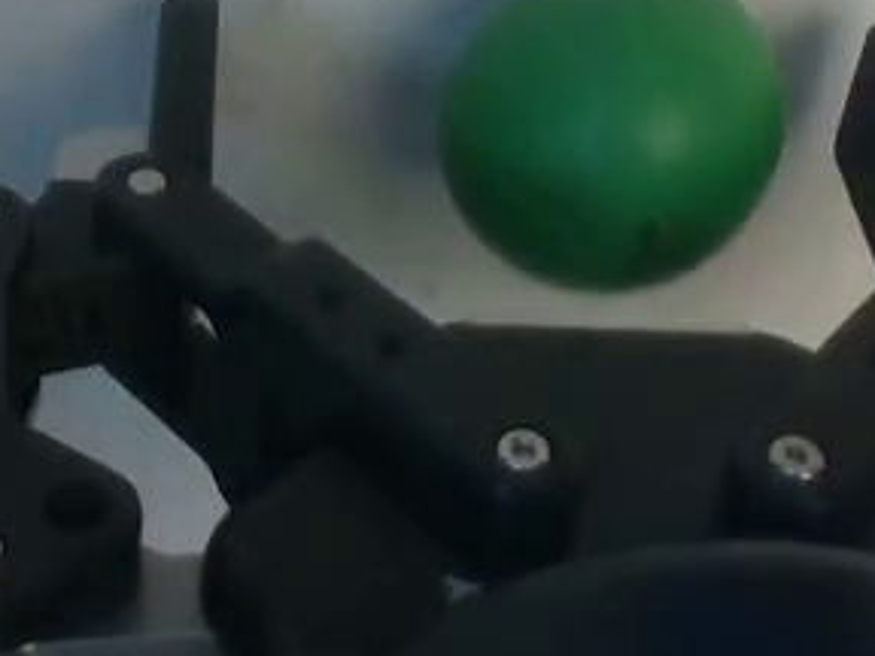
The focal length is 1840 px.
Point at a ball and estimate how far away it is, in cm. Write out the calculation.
Location: (612, 119)
Edges: (492, 13), (734, 230)
Span in the image = sqrt((734 - 492)^2 + (230 - 13)^2) = 325 px
Actual span ≈ 4.0 cm
Distance = focal length * actual span / span in the image = 1840 * 4.0 / 325 = 22.6 cm
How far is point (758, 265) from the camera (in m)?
0.280
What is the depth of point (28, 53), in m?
0.248
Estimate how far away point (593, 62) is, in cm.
21.8
